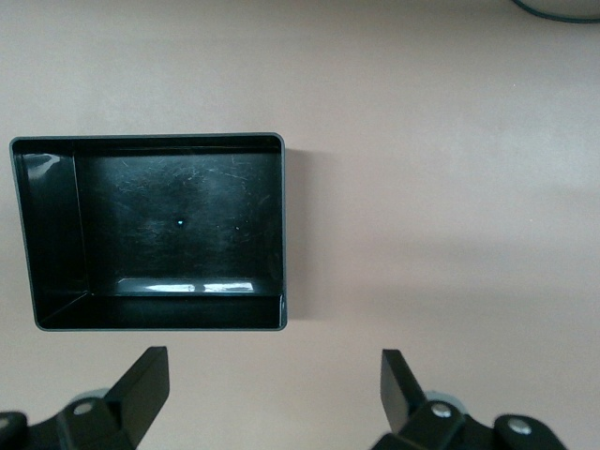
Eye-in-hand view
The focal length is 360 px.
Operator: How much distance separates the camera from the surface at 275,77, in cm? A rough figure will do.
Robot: About 50cm from the camera.
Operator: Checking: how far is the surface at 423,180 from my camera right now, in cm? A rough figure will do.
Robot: Around 52cm.
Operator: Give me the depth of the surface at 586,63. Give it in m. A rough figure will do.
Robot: Approximately 0.49m.
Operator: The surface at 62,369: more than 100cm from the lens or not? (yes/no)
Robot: No.
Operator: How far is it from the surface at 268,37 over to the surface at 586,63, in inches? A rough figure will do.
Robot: That's roughly 17in.
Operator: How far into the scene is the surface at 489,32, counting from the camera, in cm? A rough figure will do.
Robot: I'd say 49cm.
